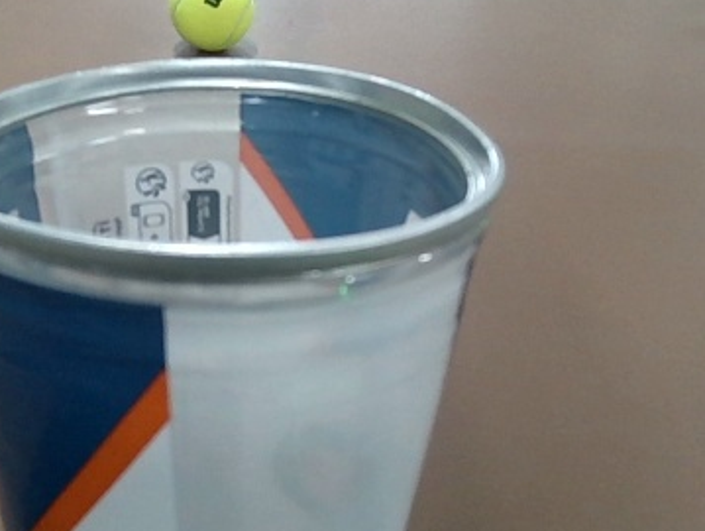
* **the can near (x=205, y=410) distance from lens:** 81mm.
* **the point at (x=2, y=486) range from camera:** 99mm.
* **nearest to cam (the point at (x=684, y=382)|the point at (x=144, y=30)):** The point at (x=684, y=382).
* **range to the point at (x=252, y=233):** 136mm.
